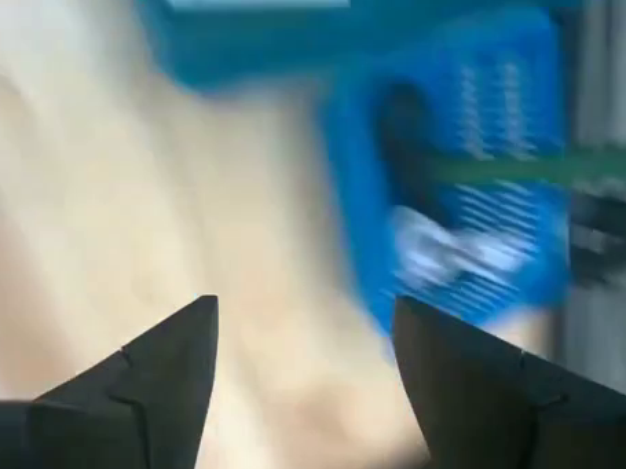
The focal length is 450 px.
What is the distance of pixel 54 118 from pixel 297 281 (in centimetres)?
15.1

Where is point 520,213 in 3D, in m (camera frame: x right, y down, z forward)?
(0.115, -0.012, 0.262)

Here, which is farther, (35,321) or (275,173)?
(275,173)

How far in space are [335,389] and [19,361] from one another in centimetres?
19.1

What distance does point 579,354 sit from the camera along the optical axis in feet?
1.285

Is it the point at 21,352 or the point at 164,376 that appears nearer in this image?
the point at 164,376

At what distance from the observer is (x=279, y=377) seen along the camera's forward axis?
0.275 metres

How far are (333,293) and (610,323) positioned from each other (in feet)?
0.940

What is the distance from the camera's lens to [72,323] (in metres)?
0.203

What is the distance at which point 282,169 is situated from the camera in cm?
23.5

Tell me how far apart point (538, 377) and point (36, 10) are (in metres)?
0.202

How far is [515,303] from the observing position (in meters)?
0.285

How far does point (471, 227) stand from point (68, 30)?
0.219 meters

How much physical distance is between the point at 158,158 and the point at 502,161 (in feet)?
0.573

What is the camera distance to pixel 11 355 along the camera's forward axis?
19.3 centimetres

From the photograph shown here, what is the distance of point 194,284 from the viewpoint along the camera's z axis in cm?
22.9

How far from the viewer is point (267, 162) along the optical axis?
0.230 m

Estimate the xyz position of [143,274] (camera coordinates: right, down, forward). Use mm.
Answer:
(-85, 20, 214)

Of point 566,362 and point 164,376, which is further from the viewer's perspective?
point 566,362

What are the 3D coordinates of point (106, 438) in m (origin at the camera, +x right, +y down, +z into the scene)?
(-0.022, 0.022, 0.045)

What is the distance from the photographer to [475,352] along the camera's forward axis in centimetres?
7.7

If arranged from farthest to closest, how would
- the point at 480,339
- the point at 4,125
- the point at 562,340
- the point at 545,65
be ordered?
1. the point at 562,340
2. the point at 545,65
3. the point at 4,125
4. the point at 480,339

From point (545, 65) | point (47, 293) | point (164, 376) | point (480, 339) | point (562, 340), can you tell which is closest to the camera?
point (164, 376)
